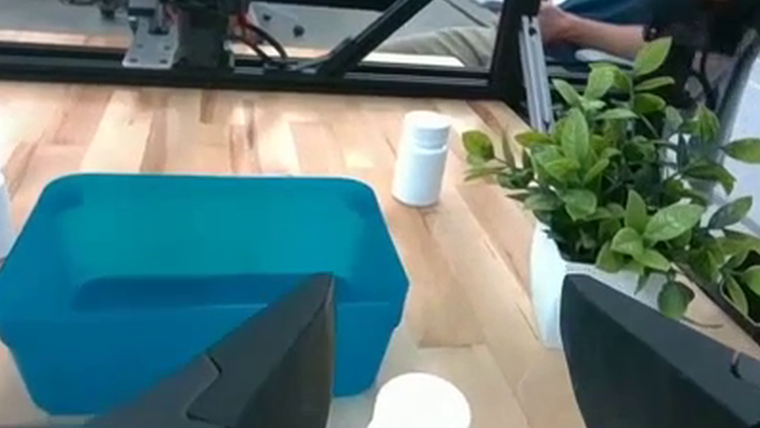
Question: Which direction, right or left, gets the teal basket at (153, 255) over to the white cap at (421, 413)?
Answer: right

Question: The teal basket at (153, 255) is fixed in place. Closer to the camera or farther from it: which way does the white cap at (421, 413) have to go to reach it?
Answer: farther

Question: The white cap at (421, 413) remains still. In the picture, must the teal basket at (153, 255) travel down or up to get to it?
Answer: down

